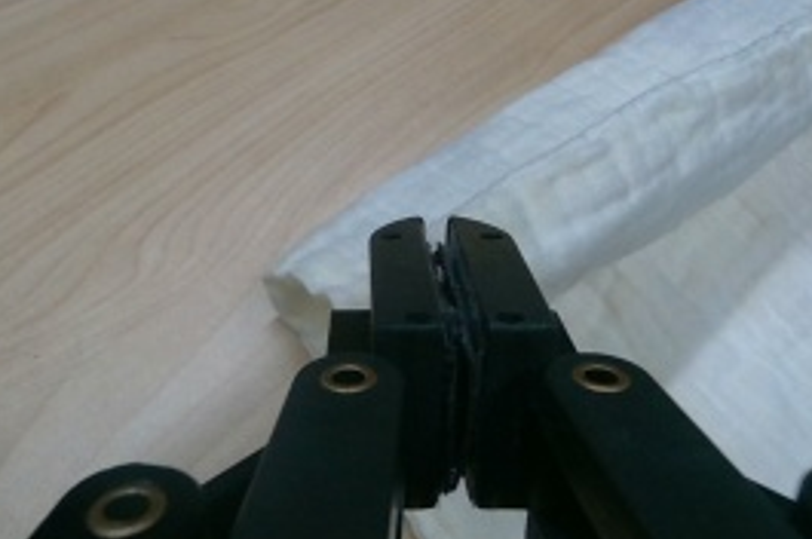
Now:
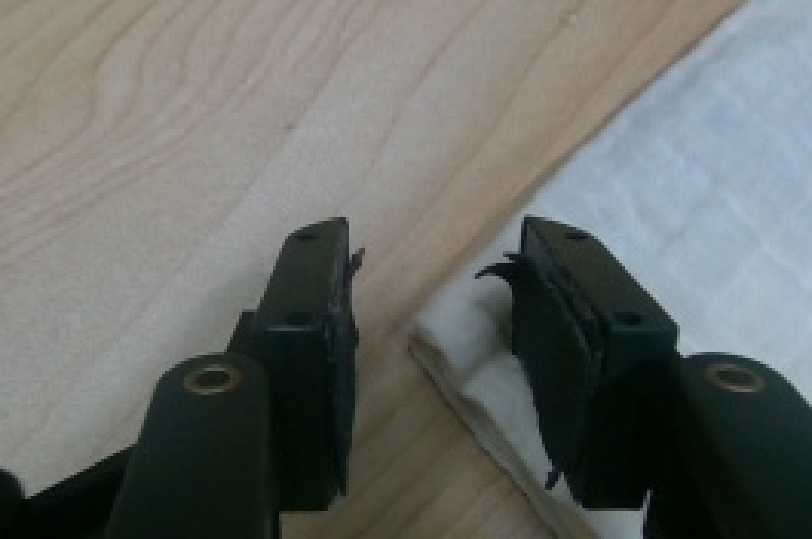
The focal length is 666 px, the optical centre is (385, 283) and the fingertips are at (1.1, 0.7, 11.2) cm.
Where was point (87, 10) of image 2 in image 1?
[137, 208]
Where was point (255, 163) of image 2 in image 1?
[233, 302]
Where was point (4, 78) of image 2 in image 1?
[84, 251]
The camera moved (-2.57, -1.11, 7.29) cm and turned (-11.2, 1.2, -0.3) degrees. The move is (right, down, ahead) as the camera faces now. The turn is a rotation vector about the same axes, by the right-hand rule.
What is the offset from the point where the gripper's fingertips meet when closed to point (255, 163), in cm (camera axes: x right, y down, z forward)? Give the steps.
Match in image 1: (233, 302)
Lens distortion: small
With the camera's turn undone = (233, 302) rotated by (11.2, -1.2, 0.3) degrees = (216, 170)
Shift in x = 216 − 255 = -39 px
Pixels from centre = 216 − 385 = -169 px
Depth = (focal length × move right − pixels from centre × move ahead) ÷ shift = (666 × (-2.57) − (-169) × 7.29) ÷ (-39) = (-1711.62 − (-1232.01)) ÷ (-39) = -479.61 ÷ (-39) = 12.3 cm
Right of the camera = (x − centre x) × depth ÷ focal length = (255 − 385) × 12.3 ÷ 666 = -2.4 cm
Down from the camera = (y − centre y) × depth ÷ focal length = (163 − 283) × 12.3 ÷ 666 = -2.2 cm
Offset = (right, down, depth) − fingertips = (-2.4, -2.2, 12.3) − (1.1, 0.7, 11.2) = (-3.5, -2.9, 1.1) cm
Between the fingers? no
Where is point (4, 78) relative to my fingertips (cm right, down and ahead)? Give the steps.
Match in image 1: (84, 251)
Lens distortion: small
With the camera's turn undone = (84, 251) rotated by (11.2, -1.2, 0.3) degrees = (58, 115)
Shift in x = 58 − 4 = 54 px
Pixels from centre = 58 − 385 = -327 px
Depth = (focal length × move right − pixels from centre × move ahead) ÷ shift = (666 × (-2.57) − (-327) × 7.29) ÷ 54 = (-1711.62 − (-2383.83)) ÷ 54 = 672.21 ÷ 54 = 12.4 cm
Right of the camera = (x − centre x) × depth ÷ focal length = (4 − 385) × 12.4 ÷ 666 = -7.1 cm
Down from the camera = (y − centre y) × depth ÷ focal length = (78 − 283) × 12.4 ÷ 666 = -3.8 cm
Offset = (right, down, depth) − fingertips = (-7.1, -3.8, 12.4) − (1.1, 0.7, 11.2) = (-8.2, -4.5, 1.2) cm
Between the fingers? no
